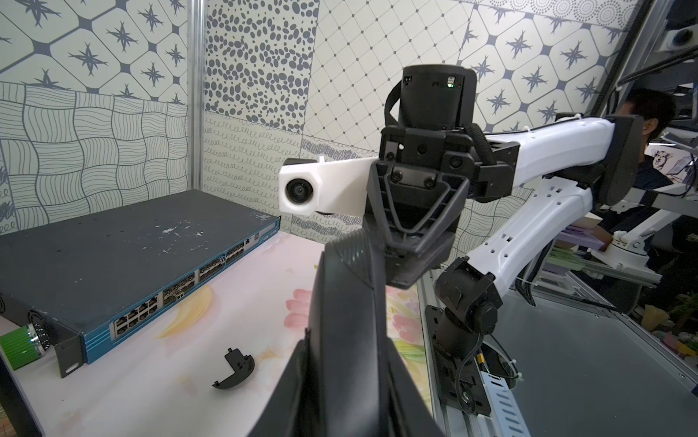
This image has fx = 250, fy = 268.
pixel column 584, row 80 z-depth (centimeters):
56
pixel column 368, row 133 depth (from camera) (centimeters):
67
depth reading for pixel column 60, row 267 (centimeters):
36
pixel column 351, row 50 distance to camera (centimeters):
62
